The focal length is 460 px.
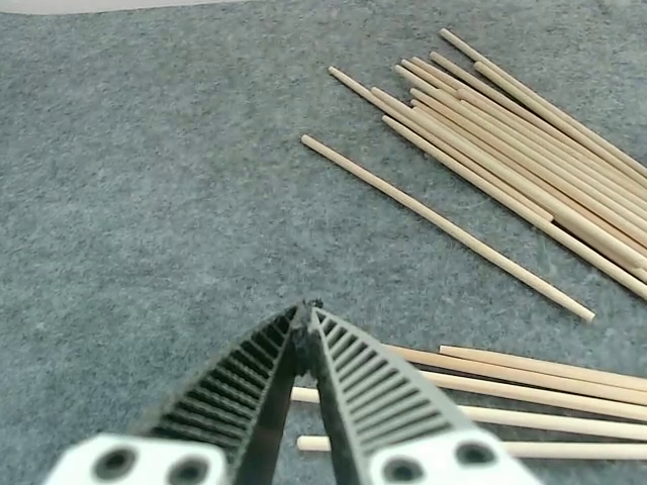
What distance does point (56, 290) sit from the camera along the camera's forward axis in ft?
0.836

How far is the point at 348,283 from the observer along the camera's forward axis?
238 millimetres

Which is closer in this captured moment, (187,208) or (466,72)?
(187,208)

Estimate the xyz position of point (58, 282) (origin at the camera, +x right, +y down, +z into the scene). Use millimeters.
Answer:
(-149, 22, 258)

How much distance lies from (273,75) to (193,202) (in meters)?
0.133

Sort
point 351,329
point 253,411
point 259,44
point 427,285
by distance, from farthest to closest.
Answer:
point 259,44 → point 427,285 → point 351,329 → point 253,411

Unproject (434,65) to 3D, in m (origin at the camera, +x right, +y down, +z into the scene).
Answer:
(0.083, -0.133, 0.344)

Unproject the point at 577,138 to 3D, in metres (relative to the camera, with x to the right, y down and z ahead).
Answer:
(0.153, -0.063, 0.277)

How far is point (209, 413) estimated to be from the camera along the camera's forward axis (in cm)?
8.8

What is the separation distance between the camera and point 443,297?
228 millimetres

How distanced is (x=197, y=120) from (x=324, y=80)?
0.323 ft

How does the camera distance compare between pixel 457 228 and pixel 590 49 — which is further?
pixel 590 49

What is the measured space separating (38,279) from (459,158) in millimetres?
255

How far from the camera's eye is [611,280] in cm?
22.4

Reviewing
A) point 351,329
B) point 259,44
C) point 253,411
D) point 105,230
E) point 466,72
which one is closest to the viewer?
point 253,411

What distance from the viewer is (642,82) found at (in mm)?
308

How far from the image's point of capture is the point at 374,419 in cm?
8.6

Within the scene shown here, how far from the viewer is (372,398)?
92mm

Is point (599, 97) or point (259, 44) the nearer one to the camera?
point (599, 97)

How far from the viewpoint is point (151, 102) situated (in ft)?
1.147

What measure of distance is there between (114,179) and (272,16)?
0.210 m

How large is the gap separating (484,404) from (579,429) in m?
0.037

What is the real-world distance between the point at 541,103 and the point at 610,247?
117 millimetres
